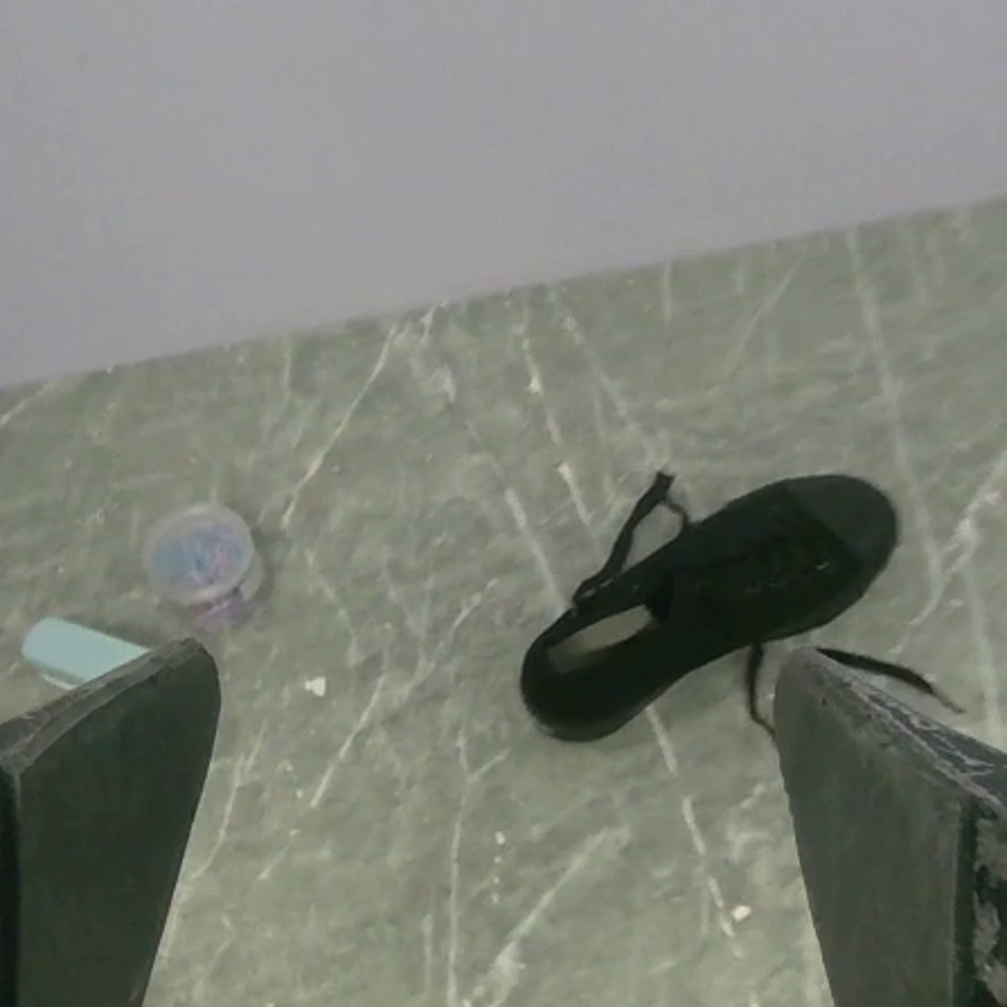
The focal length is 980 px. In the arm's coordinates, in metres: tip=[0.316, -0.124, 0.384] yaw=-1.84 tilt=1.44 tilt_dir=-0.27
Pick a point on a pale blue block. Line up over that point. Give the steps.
Pale blue block: pixel (86, 649)
Spot straight below the gripper: (507, 992)
Gap right in the image ≈ -0.228 m
Gap up in the image ≈ 0.160 m
Image right, in the arm's axes = (cos(yaw), sin(yaw)) = (cos(-1.84), sin(-1.84)) = (-0.266, -0.964)
Image up, in the arm's axes = (-sin(yaw), cos(yaw)) = (0.964, -0.266)
Move = gap right · image right + gap up · image up = -0.228 · (-0.266, -0.964) + 0.160 · (0.964, -0.266) = (0.215, 0.177) m
New position = tip + move = (0.316, -0.124) + (0.215, 0.177) = (0.531, 0.053) m
Length of the move = √(0.215² + 0.177²) = 0.278 m
Lined up to begin with (within 0.02 m)? 0.278 ≥ 0.02, so no
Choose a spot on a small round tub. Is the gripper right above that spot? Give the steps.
Small round tub: pixel (208, 557)
Spot straight below the gripper: (507, 992)
Gap right in the image ≈ -0.170 m
Gap up in the image ≈ 0.214 m
Image right, in the arm's axes = (cos(yaw), sin(yaw)) = (cos(-1.84), sin(-1.84)) = (-0.266, -0.964)
Image up, in the arm's axes = (-sin(yaw), cos(yaw)) = (0.964, -0.266)
Move = gap right · image right + gap up · image up = -0.170 · (-0.266, -0.964) + 0.214 · (0.964, -0.266) = (0.252, 0.107) m
New position = tip + move = (0.316, -0.124) + (0.252, 0.107) = (0.568, -0.017) m
Length of the move = √(0.252² + 0.107²) = 0.274 m
Lined up (within 0.02 m)? 0.274 ≥ 0.02, so no
